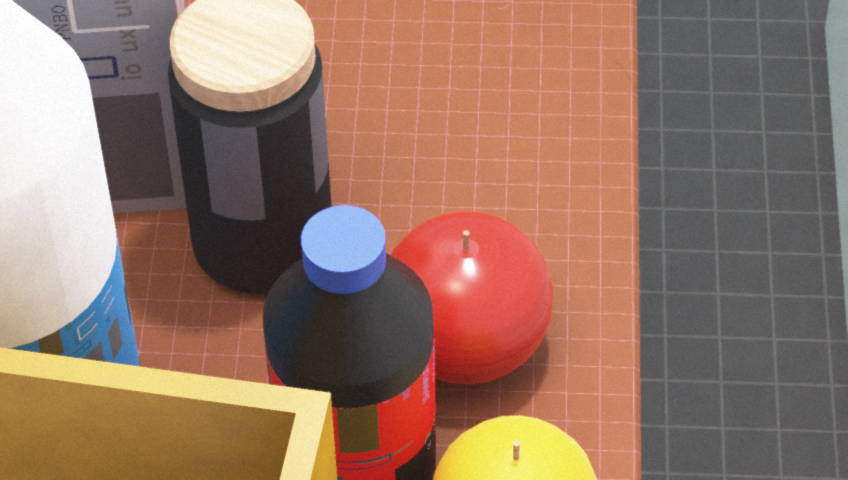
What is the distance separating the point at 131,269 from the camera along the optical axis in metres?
1.059

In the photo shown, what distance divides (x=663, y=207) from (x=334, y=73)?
790 mm

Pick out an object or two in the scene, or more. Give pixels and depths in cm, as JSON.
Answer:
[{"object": "jar", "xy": [249, 135], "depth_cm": 96.1}]

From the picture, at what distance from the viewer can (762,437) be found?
1.752 metres

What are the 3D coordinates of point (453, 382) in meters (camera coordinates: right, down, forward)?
(0.012, 0.058, 1.001)

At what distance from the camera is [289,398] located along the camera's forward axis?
29.55 inches

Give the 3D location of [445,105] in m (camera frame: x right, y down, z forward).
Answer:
(0.010, -0.061, 1.114)

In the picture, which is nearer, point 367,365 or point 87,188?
point 87,188

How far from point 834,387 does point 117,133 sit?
2.855ft

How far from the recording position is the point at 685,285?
183.6 cm

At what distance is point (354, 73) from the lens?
3.696 ft

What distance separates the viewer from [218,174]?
0.983 m

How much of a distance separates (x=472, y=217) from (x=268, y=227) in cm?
8.5

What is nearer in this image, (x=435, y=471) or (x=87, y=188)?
(x=87, y=188)

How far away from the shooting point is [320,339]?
0.888 m

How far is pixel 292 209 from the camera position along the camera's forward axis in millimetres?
1005

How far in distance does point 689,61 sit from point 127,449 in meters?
1.250

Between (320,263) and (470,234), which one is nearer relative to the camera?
(320,263)
